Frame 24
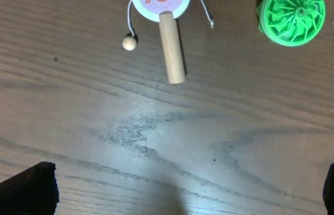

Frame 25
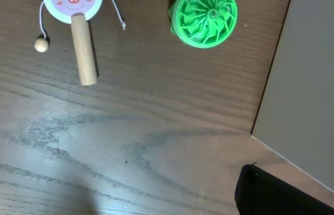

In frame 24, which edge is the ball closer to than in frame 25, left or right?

Right.

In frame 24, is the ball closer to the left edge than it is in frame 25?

No.

